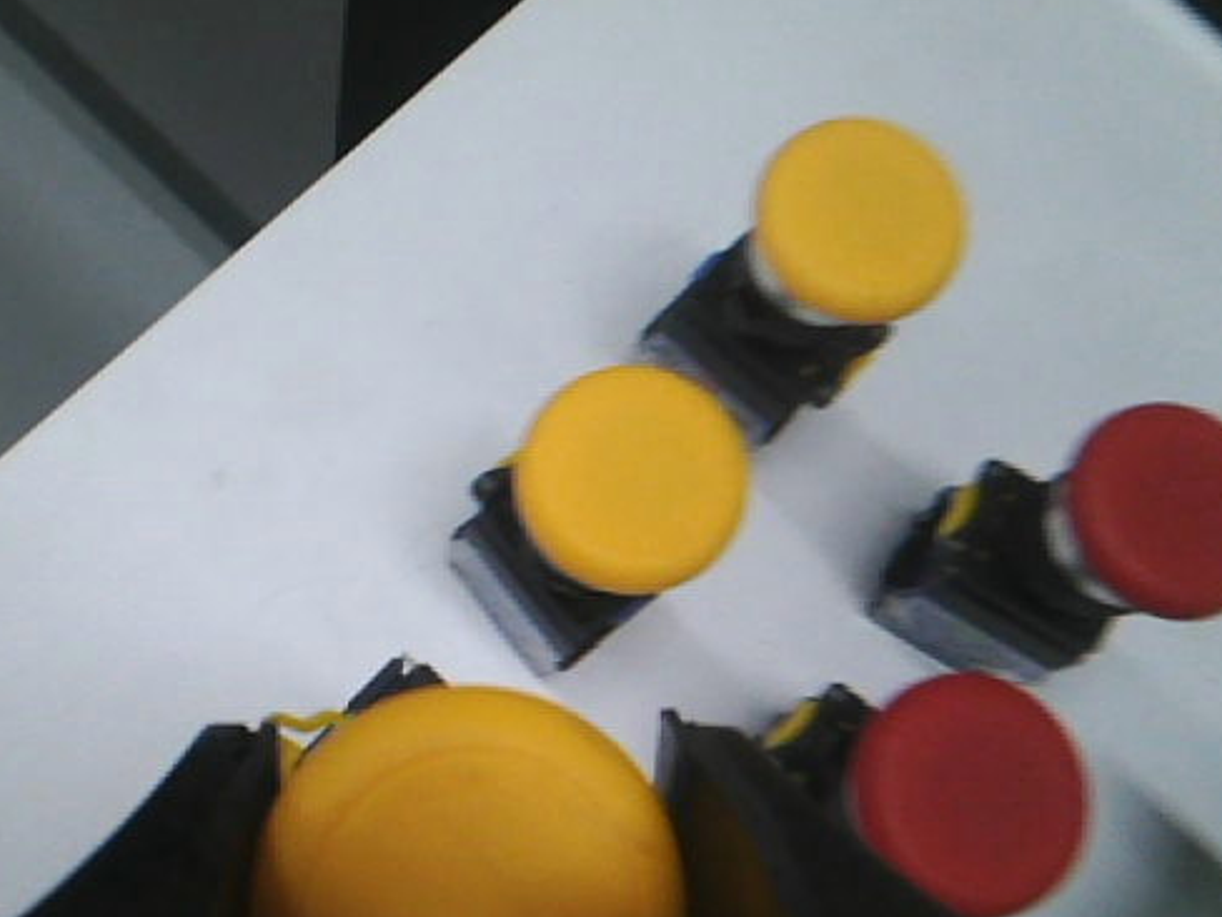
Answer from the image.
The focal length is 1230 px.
The yellow mushroom-head button at [862, 206] has a width of 36 millimetres.
The range from the camera to the yellow mushroom-head button at [862, 206] is 215 millimetres.
Looking through the camera, the red button at [967, 787] is about 191 millimetres away.
